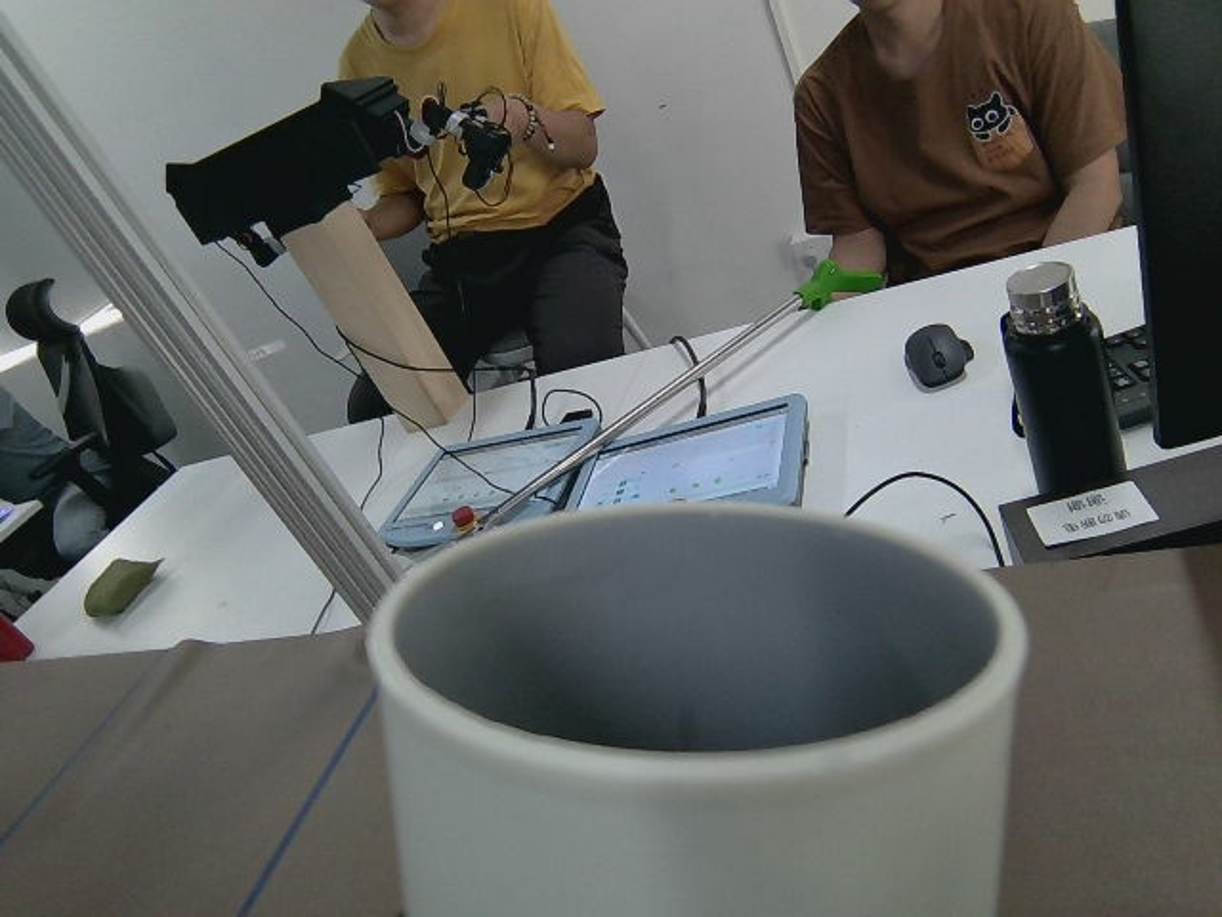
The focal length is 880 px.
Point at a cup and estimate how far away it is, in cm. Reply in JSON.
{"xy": [680, 707], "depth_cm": 15.8}
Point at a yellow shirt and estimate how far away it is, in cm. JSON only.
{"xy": [506, 46], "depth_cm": 166.8}
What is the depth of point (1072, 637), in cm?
55.7
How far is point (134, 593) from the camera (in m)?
1.49
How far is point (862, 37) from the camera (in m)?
1.42
